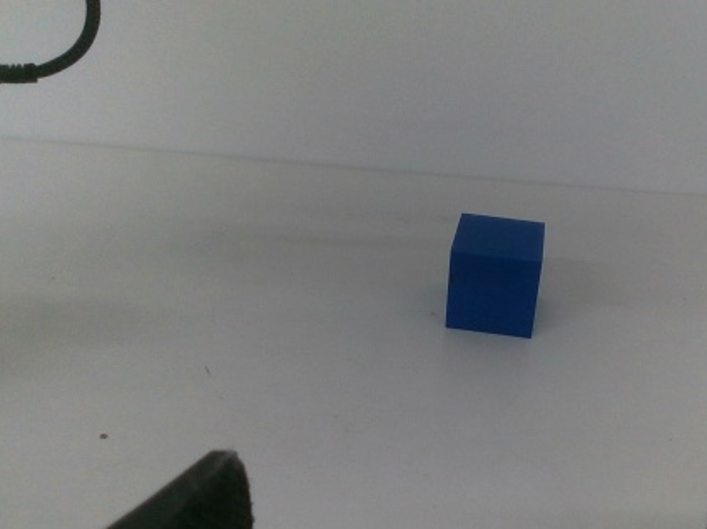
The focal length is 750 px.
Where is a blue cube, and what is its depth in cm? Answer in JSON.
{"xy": [498, 244], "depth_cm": 42.8}
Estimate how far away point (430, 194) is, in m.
0.612
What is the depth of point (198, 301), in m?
0.447
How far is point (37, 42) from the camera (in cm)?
61.6
